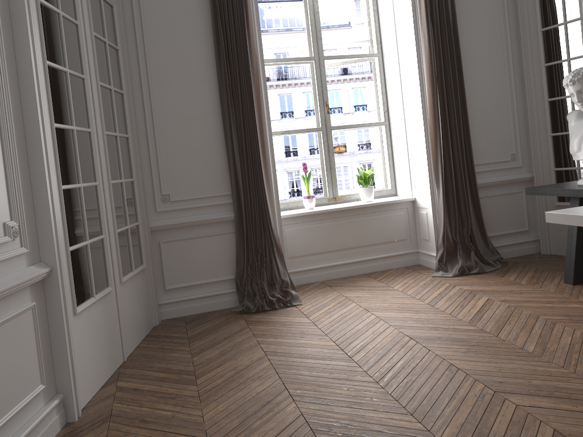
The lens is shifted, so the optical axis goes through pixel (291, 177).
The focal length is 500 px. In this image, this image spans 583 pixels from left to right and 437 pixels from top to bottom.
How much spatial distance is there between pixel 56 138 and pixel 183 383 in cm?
152

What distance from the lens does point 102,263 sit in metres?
3.11

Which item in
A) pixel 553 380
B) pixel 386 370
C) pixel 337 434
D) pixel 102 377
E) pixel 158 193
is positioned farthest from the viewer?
pixel 158 193

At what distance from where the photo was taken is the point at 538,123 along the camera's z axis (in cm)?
491

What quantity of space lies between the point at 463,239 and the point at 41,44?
3.81 metres

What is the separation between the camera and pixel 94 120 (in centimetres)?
322

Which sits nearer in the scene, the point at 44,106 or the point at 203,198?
the point at 44,106

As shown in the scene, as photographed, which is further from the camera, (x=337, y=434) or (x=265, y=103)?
(x=265, y=103)

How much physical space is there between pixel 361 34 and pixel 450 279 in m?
4.99

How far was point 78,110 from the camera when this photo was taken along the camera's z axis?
300 centimetres

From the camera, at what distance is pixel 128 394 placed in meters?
2.77

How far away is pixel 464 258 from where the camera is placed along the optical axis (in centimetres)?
463

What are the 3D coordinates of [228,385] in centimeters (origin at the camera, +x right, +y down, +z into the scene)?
(-35, 114, 275)

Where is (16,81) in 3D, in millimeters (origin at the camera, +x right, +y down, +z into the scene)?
(-1337, -466, 2444)

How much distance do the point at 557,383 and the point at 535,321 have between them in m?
0.88

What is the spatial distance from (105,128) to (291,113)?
498 cm

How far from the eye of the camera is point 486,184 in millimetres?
4924

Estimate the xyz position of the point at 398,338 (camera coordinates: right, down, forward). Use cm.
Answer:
(67, 101, 316)

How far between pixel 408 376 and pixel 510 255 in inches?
113

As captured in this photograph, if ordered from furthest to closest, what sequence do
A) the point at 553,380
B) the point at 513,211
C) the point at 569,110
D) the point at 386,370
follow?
the point at 513,211 > the point at 569,110 > the point at 386,370 > the point at 553,380

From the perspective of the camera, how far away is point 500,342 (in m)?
2.93

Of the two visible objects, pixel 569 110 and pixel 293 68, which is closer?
pixel 569 110

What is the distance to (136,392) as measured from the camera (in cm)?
278
